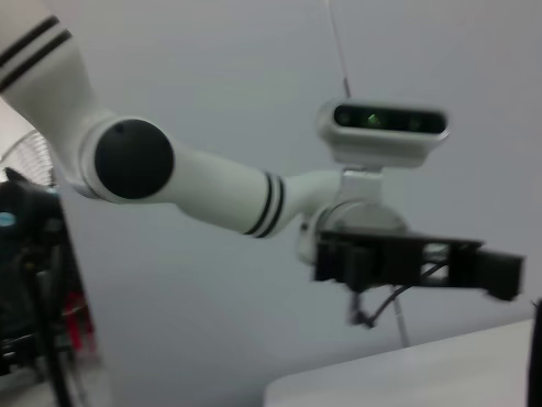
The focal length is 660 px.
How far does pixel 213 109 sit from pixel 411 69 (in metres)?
0.26

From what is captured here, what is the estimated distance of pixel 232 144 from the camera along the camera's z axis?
86.9 cm

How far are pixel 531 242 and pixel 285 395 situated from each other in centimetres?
37.0

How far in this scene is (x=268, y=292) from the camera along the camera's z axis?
2.902ft

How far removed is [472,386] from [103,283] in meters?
0.48

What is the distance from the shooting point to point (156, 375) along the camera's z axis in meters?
0.91

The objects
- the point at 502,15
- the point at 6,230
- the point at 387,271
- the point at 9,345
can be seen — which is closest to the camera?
the point at 387,271

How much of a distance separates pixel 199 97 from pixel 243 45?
8.7 centimetres

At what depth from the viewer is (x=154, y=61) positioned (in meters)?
0.86

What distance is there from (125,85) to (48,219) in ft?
2.89

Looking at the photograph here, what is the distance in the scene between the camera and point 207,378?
0.90 metres

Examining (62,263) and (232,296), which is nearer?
(232,296)

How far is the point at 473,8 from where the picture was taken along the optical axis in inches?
32.65

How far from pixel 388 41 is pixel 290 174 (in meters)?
0.21

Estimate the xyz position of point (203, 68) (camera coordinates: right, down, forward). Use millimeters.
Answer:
(-87, -174, 858)

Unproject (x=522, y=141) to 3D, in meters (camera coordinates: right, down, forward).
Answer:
(0.319, -0.079, 0.848)

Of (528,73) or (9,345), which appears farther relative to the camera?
(9,345)

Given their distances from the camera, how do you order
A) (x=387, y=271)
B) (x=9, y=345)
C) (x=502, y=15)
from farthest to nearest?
(x=9, y=345), (x=502, y=15), (x=387, y=271)

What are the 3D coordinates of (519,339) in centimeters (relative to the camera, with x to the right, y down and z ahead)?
(30.0, 16.4, 81.2)

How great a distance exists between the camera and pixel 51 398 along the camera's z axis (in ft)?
10.89

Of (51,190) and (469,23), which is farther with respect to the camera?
(51,190)

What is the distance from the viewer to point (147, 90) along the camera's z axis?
86.5cm

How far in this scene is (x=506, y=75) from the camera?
838 mm
